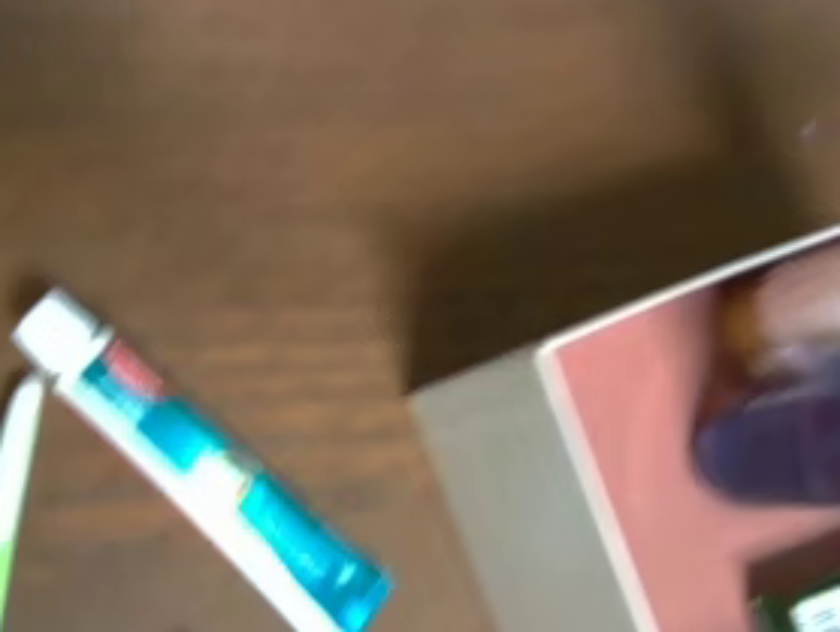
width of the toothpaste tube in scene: 2.6 cm
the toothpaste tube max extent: 14.4 cm
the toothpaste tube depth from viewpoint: 31.0 cm
